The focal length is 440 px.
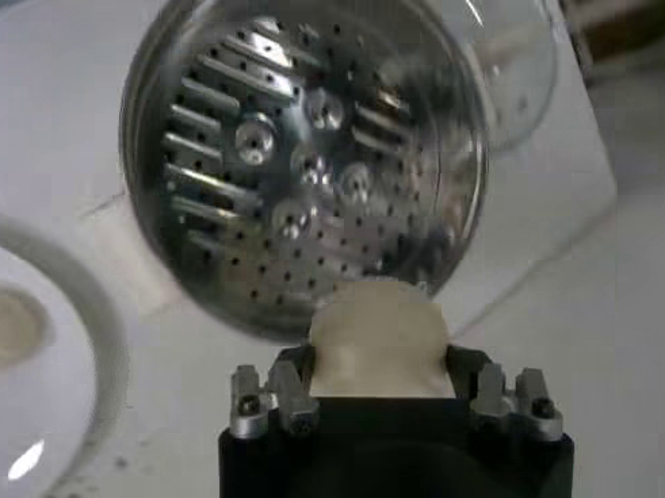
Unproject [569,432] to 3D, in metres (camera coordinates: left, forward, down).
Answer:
(-0.259, 0.465, 0.201)

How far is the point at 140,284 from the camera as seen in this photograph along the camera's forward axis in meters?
0.369

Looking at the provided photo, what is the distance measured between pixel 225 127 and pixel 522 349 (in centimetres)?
50.9

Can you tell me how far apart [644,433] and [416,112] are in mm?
395

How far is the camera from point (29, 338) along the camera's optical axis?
0.470m

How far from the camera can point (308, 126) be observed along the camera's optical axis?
39.5 centimetres

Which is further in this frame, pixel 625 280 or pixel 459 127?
pixel 625 280

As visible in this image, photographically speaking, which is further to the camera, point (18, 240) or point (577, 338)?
point (577, 338)

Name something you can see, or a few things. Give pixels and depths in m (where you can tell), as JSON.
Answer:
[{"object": "basket", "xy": [308, 163], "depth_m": 0.401}, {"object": "bun", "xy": [375, 338]}]

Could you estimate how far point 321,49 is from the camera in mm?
387

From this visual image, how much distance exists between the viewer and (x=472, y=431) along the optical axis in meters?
0.147

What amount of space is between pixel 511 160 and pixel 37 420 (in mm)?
678

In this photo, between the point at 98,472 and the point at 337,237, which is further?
the point at 98,472

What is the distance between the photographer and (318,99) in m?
0.393

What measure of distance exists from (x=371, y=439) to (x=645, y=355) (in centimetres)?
53.7

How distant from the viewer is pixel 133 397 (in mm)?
520

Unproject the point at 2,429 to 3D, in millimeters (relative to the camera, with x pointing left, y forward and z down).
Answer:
(340, 475, 186)

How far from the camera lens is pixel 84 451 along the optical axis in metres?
0.510
